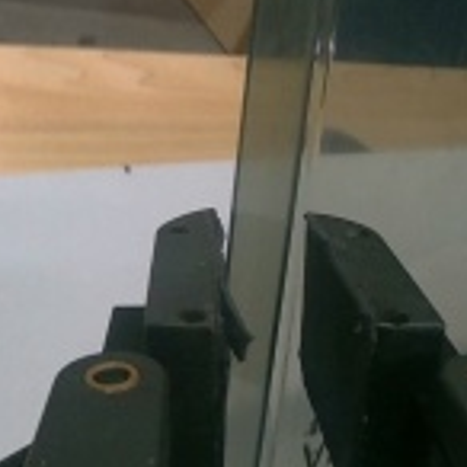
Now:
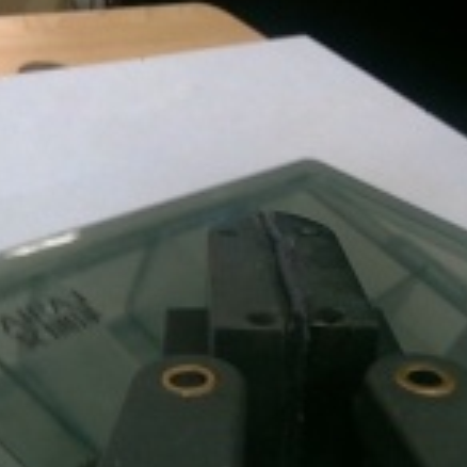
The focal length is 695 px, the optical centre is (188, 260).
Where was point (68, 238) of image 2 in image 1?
out of view
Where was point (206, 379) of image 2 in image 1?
on the gripper
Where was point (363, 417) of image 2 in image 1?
on the gripper
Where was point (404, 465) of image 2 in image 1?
on the gripper
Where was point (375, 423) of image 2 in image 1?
on the gripper
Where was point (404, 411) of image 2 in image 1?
on the gripper
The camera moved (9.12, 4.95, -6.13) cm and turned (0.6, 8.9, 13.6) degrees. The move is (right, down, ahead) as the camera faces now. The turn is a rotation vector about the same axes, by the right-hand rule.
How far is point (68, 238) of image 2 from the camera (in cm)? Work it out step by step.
Match in image 1: out of view, so can't triangulate
Depth by eye ~ 20.9 cm
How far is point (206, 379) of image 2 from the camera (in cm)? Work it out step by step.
Match in image 1: it moves with the camera, so can't triangulate
Depth by eye ~ 7.4 cm
